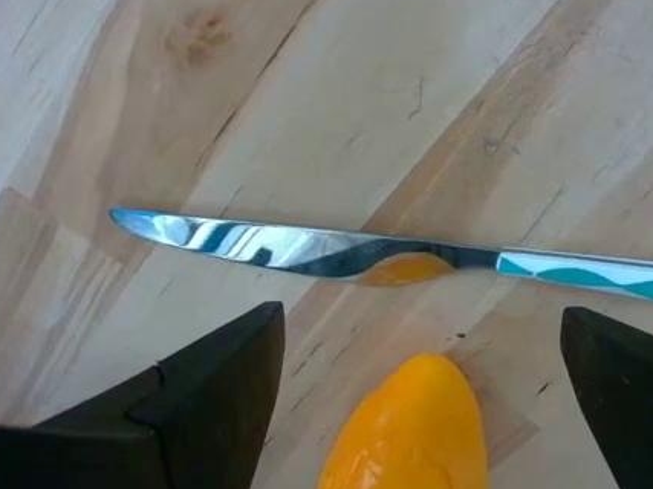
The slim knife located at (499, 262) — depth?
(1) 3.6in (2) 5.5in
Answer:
2
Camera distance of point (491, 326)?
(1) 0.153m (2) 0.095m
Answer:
1
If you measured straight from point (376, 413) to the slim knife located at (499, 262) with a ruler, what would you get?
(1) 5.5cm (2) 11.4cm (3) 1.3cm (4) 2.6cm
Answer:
1
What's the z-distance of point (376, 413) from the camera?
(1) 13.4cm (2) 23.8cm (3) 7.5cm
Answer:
1
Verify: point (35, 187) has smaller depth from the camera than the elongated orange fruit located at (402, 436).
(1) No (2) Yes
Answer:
1
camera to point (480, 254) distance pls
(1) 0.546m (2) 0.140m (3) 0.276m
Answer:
2
